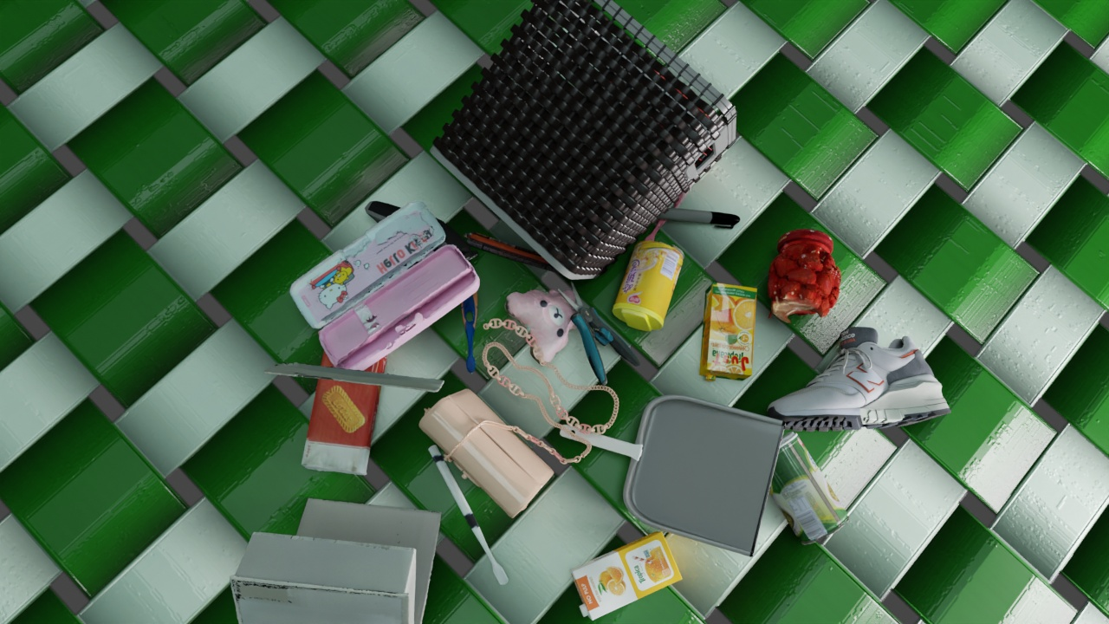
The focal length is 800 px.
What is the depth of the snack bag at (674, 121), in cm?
108.0
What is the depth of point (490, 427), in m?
0.866
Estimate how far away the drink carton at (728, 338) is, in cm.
102.5
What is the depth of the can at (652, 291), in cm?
102.1
